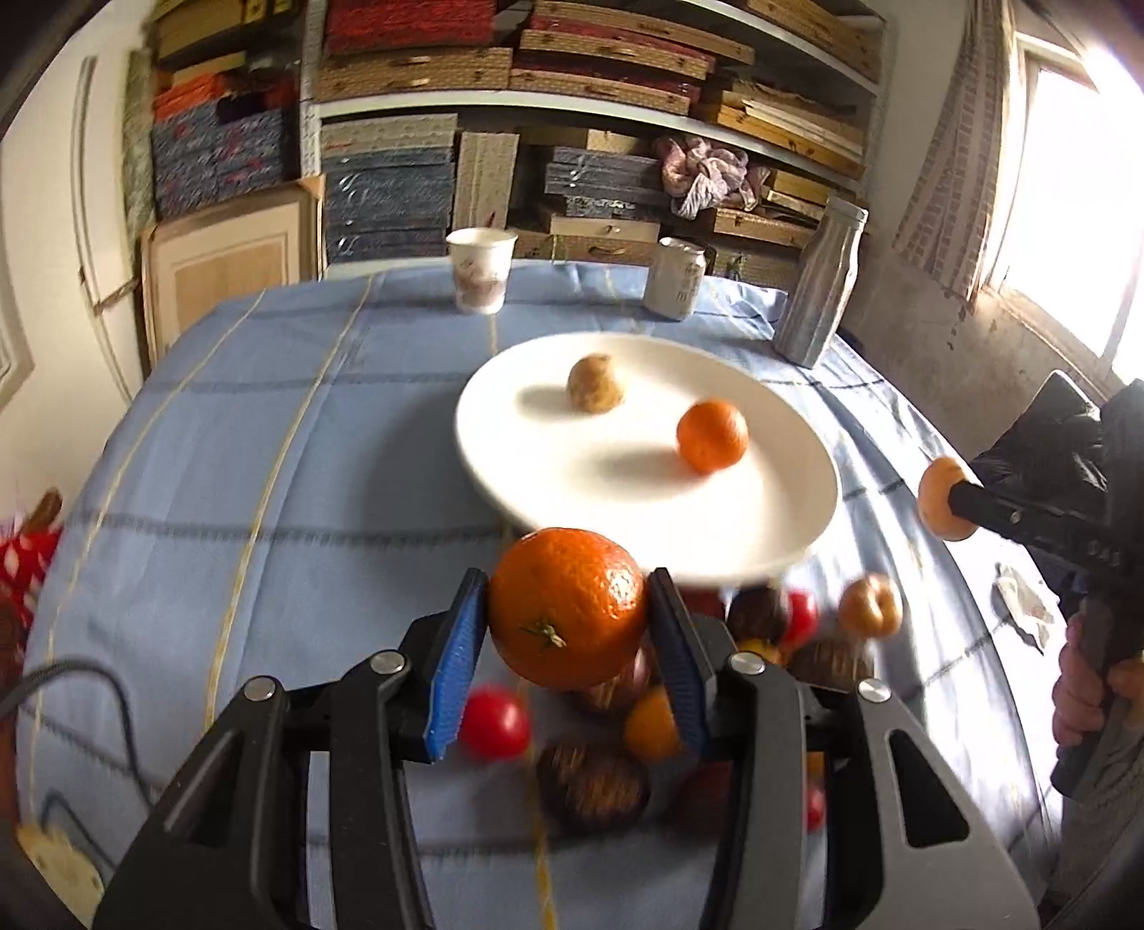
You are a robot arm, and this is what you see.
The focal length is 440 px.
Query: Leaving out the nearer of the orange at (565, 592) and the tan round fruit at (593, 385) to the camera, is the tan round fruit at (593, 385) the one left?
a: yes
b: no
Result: a
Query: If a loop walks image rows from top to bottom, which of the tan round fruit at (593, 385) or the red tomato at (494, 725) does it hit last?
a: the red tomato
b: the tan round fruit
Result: a
